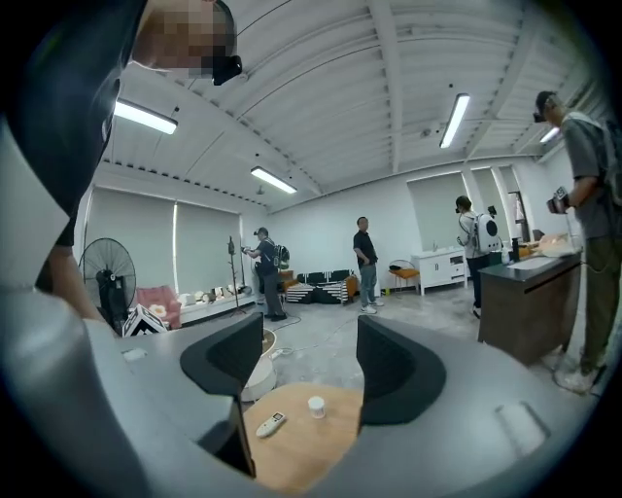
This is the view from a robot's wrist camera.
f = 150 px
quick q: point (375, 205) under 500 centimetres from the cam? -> yes
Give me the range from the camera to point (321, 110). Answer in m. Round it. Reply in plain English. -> Point (321, 110) has a depth from the camera of 1.49 metres.
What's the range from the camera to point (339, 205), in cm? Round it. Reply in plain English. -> Looking through the camera, point (339, 205) is about 368 centimetres away.
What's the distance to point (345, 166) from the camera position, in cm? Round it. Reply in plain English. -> The distance from the camera to point (345, 166) is 289 centimetres.
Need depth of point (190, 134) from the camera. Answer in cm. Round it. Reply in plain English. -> The distance between the lens and point (190, 134) is 139 centimetres.
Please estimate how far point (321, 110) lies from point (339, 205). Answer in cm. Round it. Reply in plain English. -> From point (321, 110) to point (339, 205) it is 239 centimetres.
